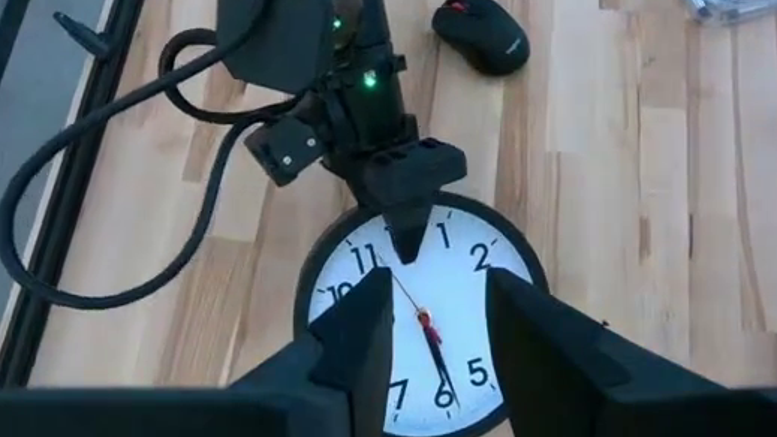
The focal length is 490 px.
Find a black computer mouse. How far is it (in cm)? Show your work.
Position in the image: (473, 24)
Opposite edges: (463, 54), (506, 11)
Apparent size = √((506 - 463)² + (54 - 11)²) = 61 px
Physical size ≈ 6.0 cm
Distance from the camera = focal length · physical size / apparent size = 490 · 6.0 / 61 = 48.2 cm
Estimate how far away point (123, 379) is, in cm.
43.0
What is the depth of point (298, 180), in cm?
47.5
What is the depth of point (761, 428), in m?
0.036
